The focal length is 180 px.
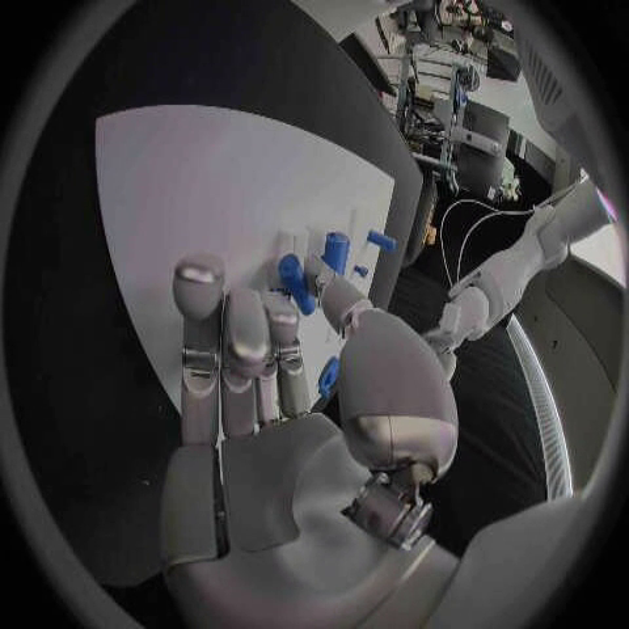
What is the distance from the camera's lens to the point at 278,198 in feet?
0.388

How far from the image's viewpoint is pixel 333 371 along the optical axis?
0.332 metres

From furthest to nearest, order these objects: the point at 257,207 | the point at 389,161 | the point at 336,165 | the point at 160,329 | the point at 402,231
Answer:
the point at 402,231, the point at 389,161, the point at 336,165, the point at 257,207, the point at 160,329

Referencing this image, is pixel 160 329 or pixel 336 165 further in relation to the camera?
pixel 336 165

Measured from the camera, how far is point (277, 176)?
0.360 feet

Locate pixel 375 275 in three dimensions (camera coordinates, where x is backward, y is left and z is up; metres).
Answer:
(-0.389, -0.153, 0.070)

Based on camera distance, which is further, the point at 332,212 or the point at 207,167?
the point at 332,212

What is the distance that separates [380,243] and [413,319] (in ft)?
5.602

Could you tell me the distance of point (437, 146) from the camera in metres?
1.225

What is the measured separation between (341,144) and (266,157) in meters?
0.093

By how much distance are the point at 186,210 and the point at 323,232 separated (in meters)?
0.127

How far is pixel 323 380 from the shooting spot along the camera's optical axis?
32.2 centimetres

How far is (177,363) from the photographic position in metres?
0.102

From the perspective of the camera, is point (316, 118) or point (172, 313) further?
point (316, 118)

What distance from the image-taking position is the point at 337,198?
0.169 m

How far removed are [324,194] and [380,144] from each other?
14.3 centimetres

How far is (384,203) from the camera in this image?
10.83 inches

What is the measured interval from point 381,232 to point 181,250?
325 millimetres

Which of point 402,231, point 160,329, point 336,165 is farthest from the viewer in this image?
point 402,231

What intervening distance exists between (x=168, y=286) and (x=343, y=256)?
14.0 cm

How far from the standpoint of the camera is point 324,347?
292mm

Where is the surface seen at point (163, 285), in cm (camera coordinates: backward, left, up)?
(-8.0, 8.4, 1.3)

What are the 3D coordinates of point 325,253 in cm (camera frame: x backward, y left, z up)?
(-15.6, -1.5, 4.4)
